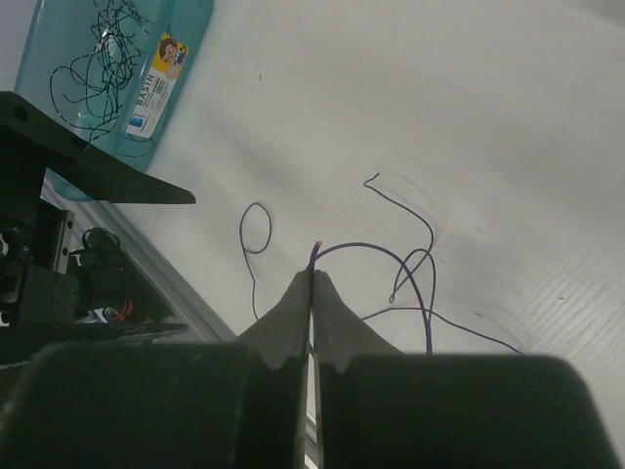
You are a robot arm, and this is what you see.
Work out how far the point at (458,129) is from the camera's viewpoint. Report lengths in cm. Tell me briefly. Maybe 35.2 cm.
Which sits closer to the camera, the point at (476,182) or the point at (108,260), in this frame? Answer in a sentence. The point at (476,182) is in front.
When you look at this picture and think about how far things are from the camera, which would you say is nearer, the point at (11,228) or the point at (155,97)? Answer in a sentence. It's the point at (11,228).
Give the depth of the point at (417,425) relative to the camera. Report lengths in cm. Tell me briefly. Roughly 3.0 cm from the viewpoint.
How far off is the point at (204,114) from the point at (458,129)? Report lengths in cm. Answer in a sentence. It's about 31.6 cm.
What's the depth to the point at (204,114)? Report lengths in cm. Answer in a sentence. I'd estimate 49.3 cm.
